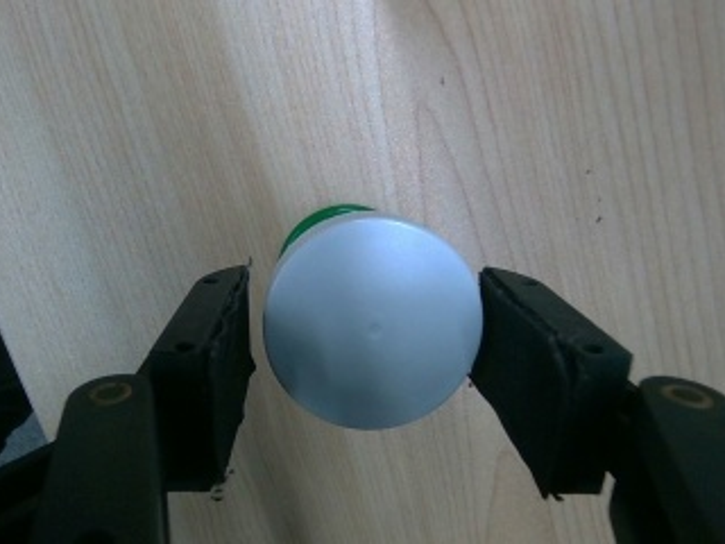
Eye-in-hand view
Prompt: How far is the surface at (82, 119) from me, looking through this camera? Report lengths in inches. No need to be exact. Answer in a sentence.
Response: The surface at (82, 119) appears at a camera distance of 5 inches.

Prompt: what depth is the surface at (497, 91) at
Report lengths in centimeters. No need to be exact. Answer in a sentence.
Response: In this image, the depth of the surface at (497, 91) is roughly 14 centimeters.

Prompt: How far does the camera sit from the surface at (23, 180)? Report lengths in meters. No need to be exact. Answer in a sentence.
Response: The surface at (23, 180) has a depth from the camera of 0.13 meters.

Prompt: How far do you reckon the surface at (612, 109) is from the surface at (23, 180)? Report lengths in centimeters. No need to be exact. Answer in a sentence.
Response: The surface at (23, 180) lies at a distance from the surface at (612, 109) of about 17 centimeters.

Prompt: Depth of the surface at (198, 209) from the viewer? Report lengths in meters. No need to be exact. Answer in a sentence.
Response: From the lens, the surface at (198, 209) is about 0.14 meters away.

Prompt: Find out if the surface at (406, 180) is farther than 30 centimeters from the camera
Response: no

